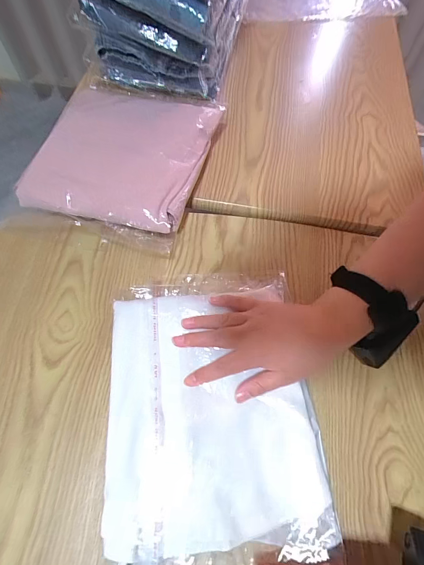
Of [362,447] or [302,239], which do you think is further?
[302,239]

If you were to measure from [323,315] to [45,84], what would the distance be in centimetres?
186.4

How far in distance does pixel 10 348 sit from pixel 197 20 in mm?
464

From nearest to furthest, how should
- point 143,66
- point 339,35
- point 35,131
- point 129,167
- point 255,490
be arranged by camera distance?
point 255,490
point 129,167
point 143,66
point 339,35
point 35,131

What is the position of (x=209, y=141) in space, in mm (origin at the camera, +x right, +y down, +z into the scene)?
(-3, -204, 443)

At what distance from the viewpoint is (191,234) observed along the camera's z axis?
41.5cm

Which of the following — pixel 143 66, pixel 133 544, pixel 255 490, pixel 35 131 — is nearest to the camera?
pixel 133 544

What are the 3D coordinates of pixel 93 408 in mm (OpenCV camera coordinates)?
(-123, 131, 317)

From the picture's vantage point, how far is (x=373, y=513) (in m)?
0.29

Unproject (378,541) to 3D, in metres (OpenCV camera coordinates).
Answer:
(0.153, 0.239, 0.281)

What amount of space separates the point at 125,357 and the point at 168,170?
0.788 feet

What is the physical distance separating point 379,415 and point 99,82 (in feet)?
2.02

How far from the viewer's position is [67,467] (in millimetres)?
295

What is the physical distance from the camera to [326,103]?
547 mm

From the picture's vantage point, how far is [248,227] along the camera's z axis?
429 millimetres

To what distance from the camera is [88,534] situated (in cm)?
27.6

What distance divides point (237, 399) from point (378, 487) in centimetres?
16.1

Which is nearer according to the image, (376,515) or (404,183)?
(376,515)

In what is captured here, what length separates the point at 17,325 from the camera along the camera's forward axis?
35.5 cm

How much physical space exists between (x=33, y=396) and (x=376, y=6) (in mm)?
1040

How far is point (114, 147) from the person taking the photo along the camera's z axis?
0.41 m

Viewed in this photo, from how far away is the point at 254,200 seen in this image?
17.25 inches
